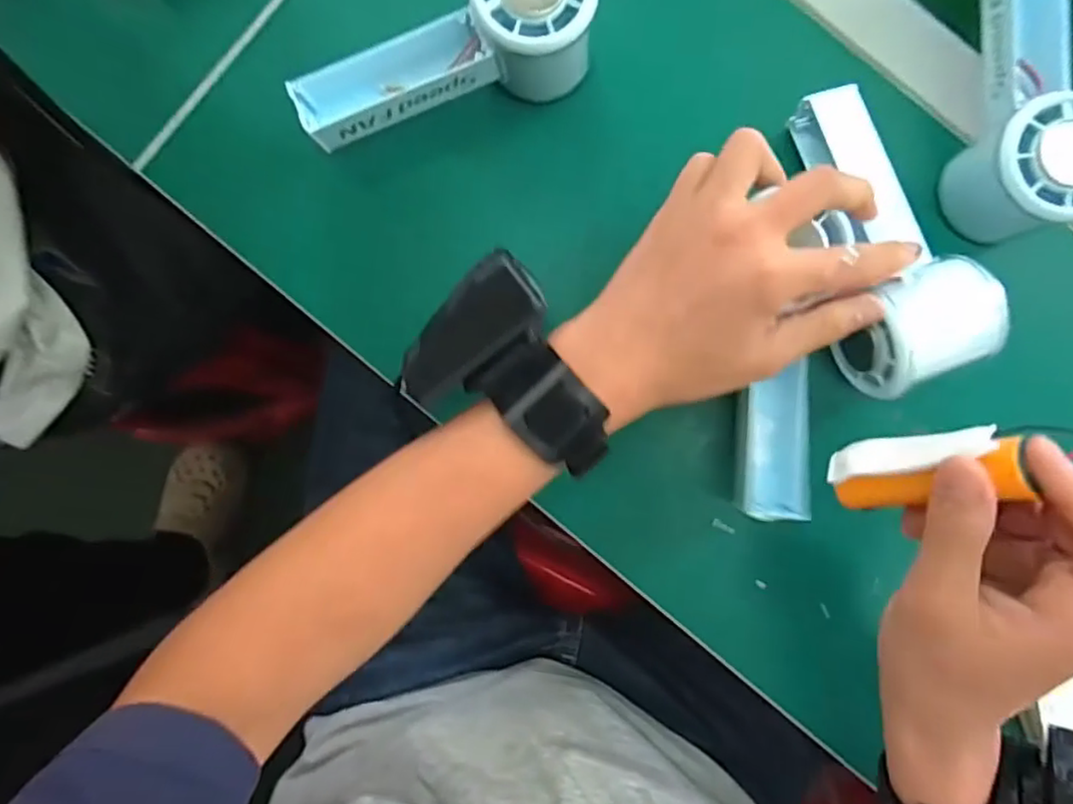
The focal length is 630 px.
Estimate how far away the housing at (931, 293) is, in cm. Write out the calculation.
Endpoints: (815, 92), (941, 375)
Real size ≈ 15.0 cm
Size in the image = √((941 − 815)² + (375 − 92)²) = 310 px
Depth = focal length × real size / size in the image = 630 × 15.0 / 310 = 30.5 cm
